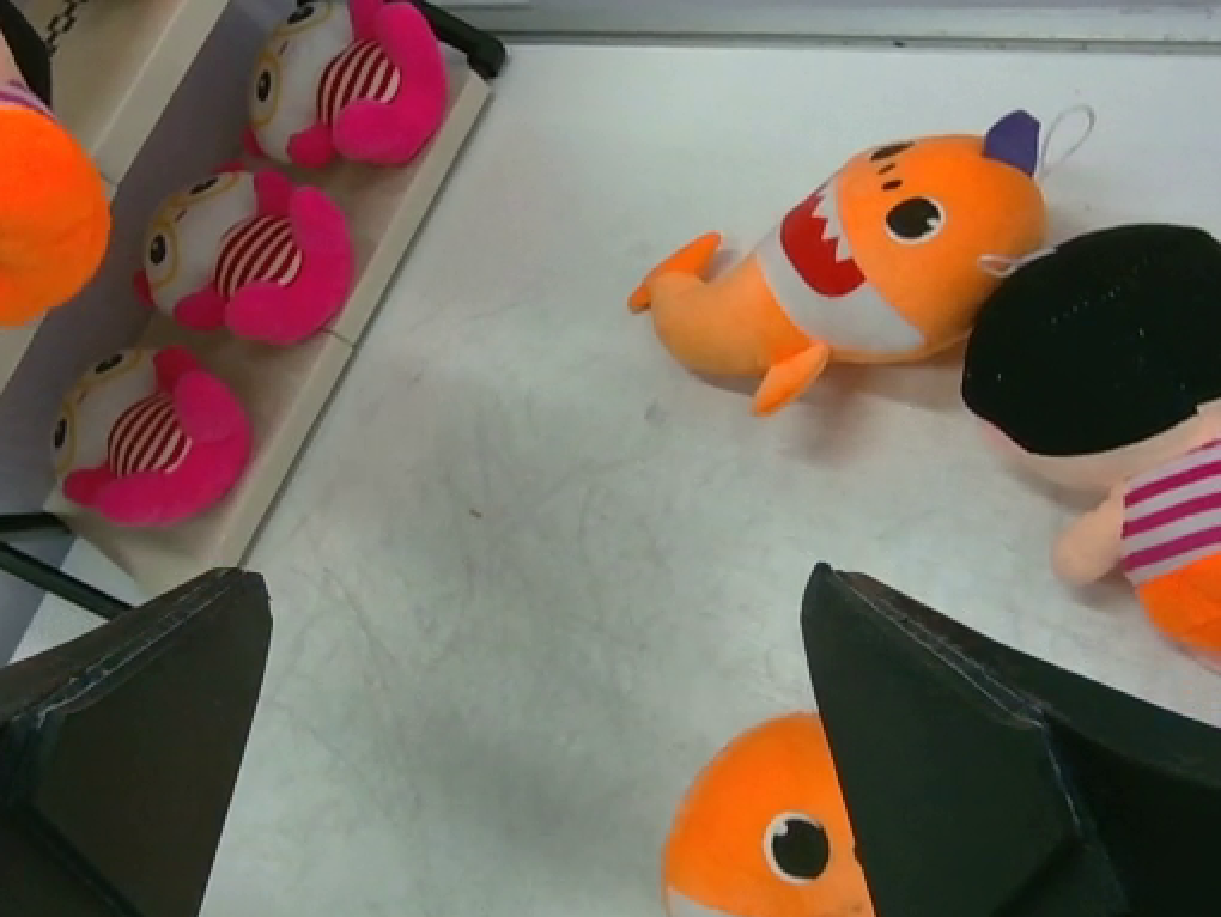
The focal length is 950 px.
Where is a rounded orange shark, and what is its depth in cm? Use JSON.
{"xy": [872, 274], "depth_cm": 41.1}
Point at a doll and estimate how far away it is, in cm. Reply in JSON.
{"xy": [1119, 365], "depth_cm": 34.9}
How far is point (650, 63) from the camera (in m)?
0.658
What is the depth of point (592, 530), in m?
0.542
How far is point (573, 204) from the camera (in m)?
0.646
